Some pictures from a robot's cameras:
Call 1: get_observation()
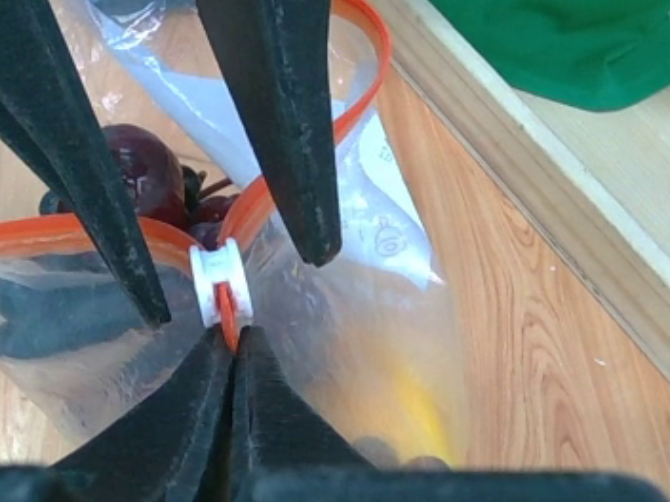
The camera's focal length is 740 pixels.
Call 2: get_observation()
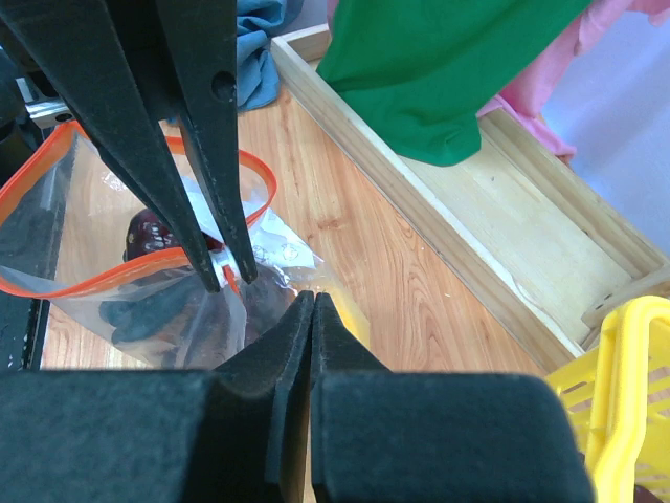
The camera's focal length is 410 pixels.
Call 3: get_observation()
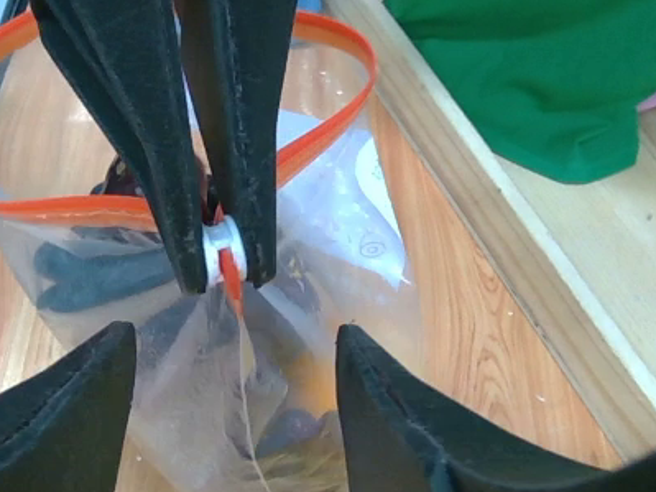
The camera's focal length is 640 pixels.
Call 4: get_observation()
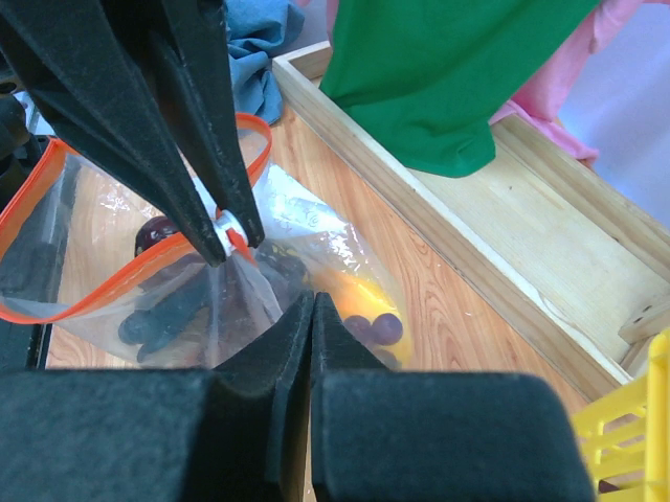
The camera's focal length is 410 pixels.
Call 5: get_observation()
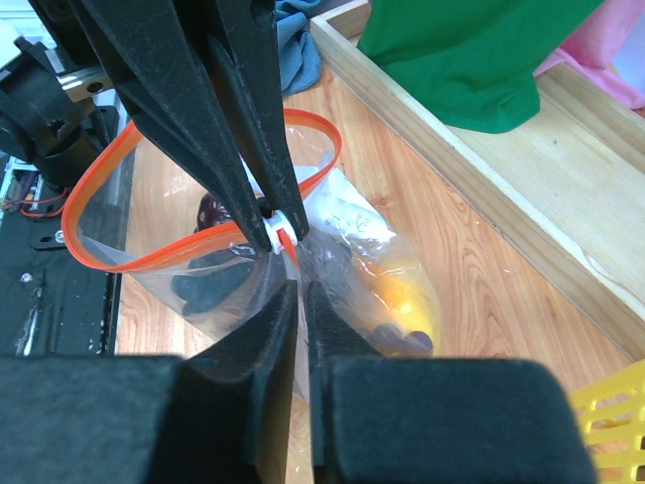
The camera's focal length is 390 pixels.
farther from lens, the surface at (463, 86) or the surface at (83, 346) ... the surface at (463, 86)
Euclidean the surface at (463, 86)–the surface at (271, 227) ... 47.7 centimeters
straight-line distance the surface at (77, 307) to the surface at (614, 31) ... 69.6 centimeters
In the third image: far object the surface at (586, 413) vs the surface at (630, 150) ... the surface at (630, 150)
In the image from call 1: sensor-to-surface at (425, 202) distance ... 48.6 centimeters
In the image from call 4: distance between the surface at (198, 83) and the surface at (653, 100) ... 65.7 centimeters
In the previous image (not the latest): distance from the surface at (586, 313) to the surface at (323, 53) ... 48.0 centimeters
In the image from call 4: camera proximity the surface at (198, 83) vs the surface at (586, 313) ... the surface at (198, 83)
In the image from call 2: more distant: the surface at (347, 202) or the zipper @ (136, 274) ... the surface at (347, 202)
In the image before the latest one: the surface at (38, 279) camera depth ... 38.5 centimeters
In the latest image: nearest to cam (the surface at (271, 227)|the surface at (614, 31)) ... the surface at (271, 227)
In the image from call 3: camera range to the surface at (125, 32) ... 10.4 centimeters
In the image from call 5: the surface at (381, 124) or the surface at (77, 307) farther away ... the surface at (381, 124)
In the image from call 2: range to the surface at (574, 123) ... 66.5 centimeters
